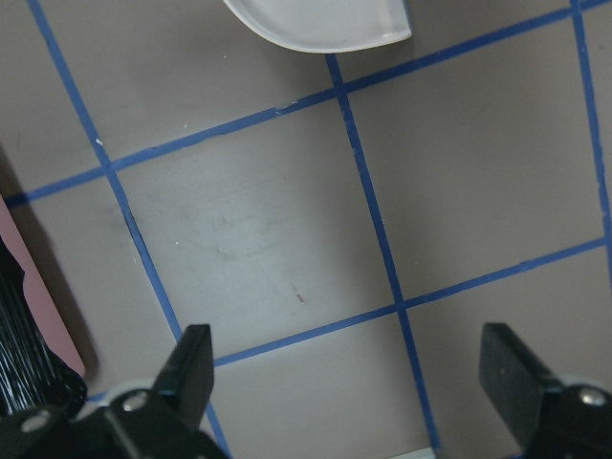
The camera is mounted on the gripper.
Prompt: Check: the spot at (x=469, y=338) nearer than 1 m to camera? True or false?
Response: True.

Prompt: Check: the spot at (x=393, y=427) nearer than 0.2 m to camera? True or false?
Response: False.

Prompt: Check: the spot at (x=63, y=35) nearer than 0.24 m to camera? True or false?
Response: False.

